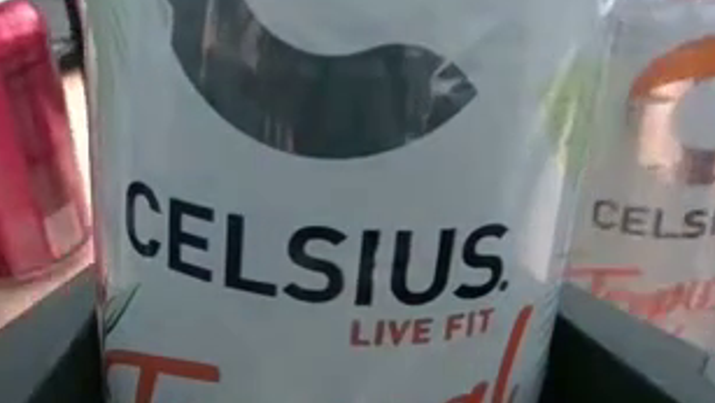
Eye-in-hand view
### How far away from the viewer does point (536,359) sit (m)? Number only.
0.085

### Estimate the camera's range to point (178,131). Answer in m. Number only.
0.065

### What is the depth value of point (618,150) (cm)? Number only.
16.5

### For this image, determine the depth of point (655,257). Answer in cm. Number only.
17.4

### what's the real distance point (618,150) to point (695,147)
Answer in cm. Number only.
1.4

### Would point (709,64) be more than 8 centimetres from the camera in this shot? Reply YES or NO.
YES

